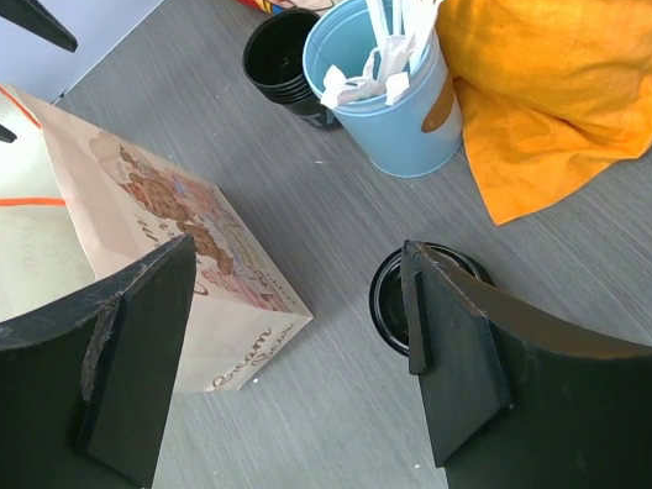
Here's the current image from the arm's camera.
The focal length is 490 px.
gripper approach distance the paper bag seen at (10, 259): 5.1 inches
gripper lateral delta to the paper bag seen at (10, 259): 9.5 inches to the left
